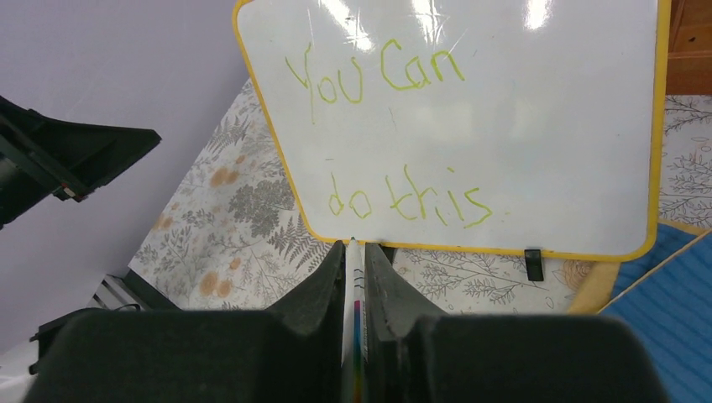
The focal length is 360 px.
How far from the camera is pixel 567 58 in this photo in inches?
9.45

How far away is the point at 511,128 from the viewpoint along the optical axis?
0.28 meters

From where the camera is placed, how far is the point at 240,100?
0.79 metres

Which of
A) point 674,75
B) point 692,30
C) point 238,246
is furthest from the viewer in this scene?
point 238,246

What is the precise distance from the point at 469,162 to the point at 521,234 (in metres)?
0.08

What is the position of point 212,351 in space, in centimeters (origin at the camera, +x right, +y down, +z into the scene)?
(-1.3, 1.3, 3.1)

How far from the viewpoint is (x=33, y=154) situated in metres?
0.29

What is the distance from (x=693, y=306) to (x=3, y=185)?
0.55 meters

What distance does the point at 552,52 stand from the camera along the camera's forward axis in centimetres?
24.3

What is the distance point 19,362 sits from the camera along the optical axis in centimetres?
39.8

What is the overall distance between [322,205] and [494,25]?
254 mm

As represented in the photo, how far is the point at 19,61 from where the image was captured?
1.861ft

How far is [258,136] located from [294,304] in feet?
2.12

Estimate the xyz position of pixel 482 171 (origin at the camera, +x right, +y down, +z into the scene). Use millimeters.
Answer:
(104, -29, 308)

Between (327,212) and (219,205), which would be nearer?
(327,212)

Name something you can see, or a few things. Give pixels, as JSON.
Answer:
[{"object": "marker", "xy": [354, 281]}]

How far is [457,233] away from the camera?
349mm

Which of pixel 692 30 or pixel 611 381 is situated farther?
pixel 692 30
